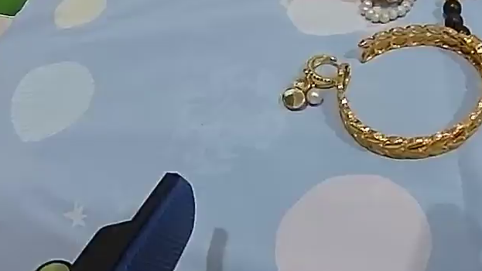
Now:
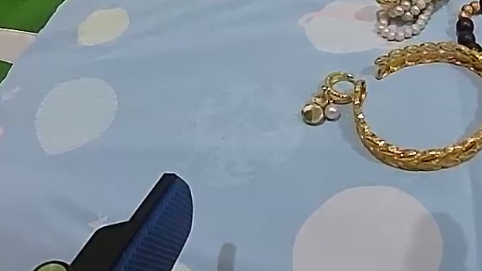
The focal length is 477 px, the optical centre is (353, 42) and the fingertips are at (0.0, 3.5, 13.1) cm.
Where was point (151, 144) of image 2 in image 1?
[132, 130]
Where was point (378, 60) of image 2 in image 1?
[363, 42]
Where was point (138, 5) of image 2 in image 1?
out of view
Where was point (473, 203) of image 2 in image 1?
[463, 192]
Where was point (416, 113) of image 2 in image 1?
[402, 98]
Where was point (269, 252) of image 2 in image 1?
[254, 243]
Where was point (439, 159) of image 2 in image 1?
[426, 147]
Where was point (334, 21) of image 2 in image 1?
[317, 2]
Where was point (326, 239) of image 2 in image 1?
[313, 230]
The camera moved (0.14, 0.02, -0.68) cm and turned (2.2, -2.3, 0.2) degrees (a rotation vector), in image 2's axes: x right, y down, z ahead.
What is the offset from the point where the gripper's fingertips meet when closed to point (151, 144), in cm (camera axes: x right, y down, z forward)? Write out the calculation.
In image 1: (132, 130)
Lens distortion: too large to triangulate
Depth ≈ 18.3 cm
Right of the camera ≈ -8.5 cm
Down from the camera ≈ 4.2 cm
Offset = (right, down, depth) - fingertips = (-8.5, 4.2, 18.3) - (0.0, 3.5, 13.1) = (-8.5, 0.7, 5.2) cm
Is that point where the fingertips would close? no
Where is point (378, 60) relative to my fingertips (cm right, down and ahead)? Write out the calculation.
In image 1: (363, 42)
Lens distortion: small
Corrected for the turn = (363, 42) rotated by (-2.2, 2.3, -0.2) degrees = (382, 60)
Disparity in x = 382 - 378 = 4 px, too small to triangulate
Depth ≈ 19.3 cm
Right of the camera = (x - centre x) · depth / focal length = (378 - 353) · 19.3 / 477 = 1.0 cm
Down from the camera = (y - centre y) · depth / focal length = (60 - 42) · 19.3 / 477 = 0.7 cm
Offset = (right, down, depth) - fingertips = (1.0, 0.7, 19.3) - (0.0, 3.5, 13.1) = (1.0, -2.8, 6.2) cm
Is that point where the fingertips would close? no
